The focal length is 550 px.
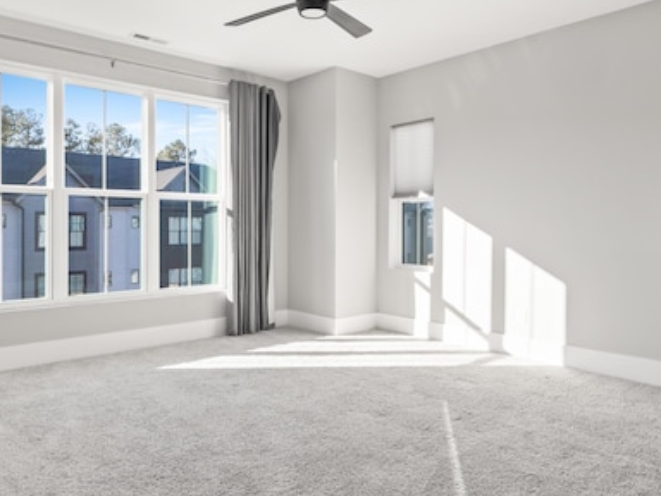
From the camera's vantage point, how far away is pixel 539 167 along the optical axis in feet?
15.5

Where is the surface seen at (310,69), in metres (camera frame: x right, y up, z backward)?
(-0.21, 1.92, -5.82)

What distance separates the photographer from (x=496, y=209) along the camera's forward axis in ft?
16.6

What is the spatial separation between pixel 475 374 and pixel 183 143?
3.54m

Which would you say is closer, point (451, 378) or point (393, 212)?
point (451, 378)

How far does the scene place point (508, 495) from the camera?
2.44 meters

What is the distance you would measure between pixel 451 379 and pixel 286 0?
10.2 feet

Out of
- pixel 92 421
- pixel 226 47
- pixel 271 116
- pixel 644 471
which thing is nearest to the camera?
pixel 644 471

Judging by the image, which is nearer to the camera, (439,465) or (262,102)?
(439,465)

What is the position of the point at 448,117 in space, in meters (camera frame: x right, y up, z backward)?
(1.18, 1.30, -5.44)

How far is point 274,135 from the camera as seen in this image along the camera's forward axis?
239 inches

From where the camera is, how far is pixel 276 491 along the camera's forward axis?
96.8 inches

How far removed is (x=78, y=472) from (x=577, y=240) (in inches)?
152

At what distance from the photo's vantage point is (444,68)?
5.44 metres

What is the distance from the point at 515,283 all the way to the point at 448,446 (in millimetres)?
2343

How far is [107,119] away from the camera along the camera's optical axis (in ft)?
16.4

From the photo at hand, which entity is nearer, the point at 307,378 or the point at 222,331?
the point at 307,378

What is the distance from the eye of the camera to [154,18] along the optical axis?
436 cm

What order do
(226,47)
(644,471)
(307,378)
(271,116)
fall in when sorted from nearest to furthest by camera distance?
(644,471) → (307,378) → (226,47) → (271,116)

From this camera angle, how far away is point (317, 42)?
490 centimetres

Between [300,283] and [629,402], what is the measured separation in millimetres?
3512

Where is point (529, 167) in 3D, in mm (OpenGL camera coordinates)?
(1742, 708, -4808)

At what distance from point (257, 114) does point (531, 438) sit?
4.19 m
